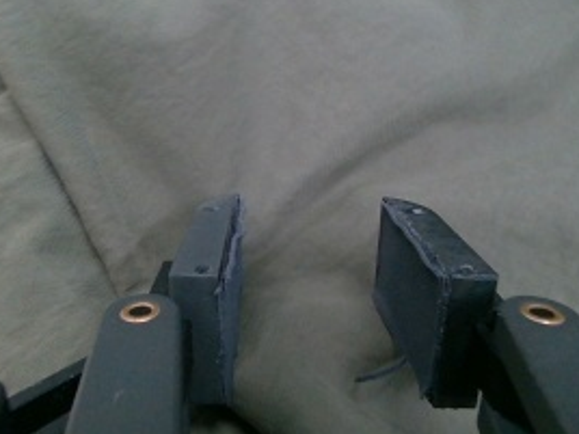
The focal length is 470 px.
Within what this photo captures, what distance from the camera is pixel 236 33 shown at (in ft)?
0.509

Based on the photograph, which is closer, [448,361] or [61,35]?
[448,361]

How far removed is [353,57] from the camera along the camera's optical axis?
16.6 centimetres

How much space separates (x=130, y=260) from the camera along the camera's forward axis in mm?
113

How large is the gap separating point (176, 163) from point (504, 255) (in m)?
0.103

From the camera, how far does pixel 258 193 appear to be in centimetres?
13.2

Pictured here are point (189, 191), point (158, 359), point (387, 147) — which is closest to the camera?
point (158, 359)

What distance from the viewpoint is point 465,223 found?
14.7 centimetres

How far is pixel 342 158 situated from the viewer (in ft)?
0.481

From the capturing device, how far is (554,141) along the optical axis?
17.6cm

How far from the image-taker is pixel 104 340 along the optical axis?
0.064 meters

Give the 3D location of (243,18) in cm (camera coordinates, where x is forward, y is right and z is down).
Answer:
(15.9, -1.6, -6.8)

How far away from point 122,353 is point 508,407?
5.3 cm

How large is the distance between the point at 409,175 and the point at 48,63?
112 mm

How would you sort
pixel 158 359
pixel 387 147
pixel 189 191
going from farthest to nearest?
pixel 387 147 → pixel 189 191 → pixel 158 359

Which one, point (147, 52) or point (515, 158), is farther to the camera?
point (515, 158)

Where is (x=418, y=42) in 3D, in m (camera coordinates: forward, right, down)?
(0.174, 0.047, -0.065)

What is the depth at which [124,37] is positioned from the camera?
0.438 feet

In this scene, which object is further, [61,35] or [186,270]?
[61,35]

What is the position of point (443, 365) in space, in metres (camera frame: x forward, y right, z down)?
(0.078, 0.025, 0.025)

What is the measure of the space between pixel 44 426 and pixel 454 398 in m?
0.064

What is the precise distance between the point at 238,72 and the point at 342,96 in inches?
1.41

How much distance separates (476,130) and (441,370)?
0.116m
